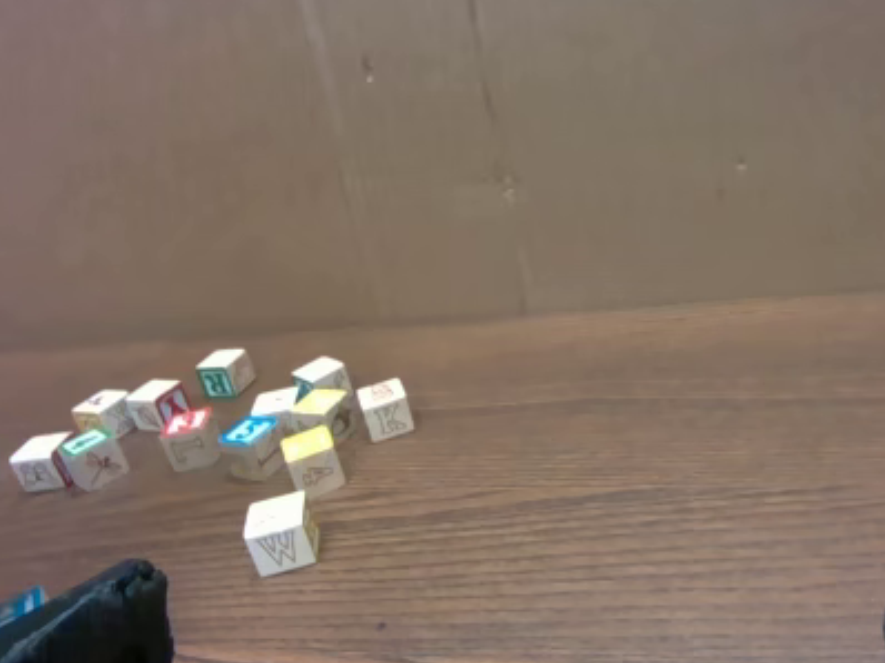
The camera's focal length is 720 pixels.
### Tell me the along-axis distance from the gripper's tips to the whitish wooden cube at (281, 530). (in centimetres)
about 23.0 centimetres

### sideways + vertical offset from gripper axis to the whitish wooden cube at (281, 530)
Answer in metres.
left by 0.141 metres; down by 0.179 metres

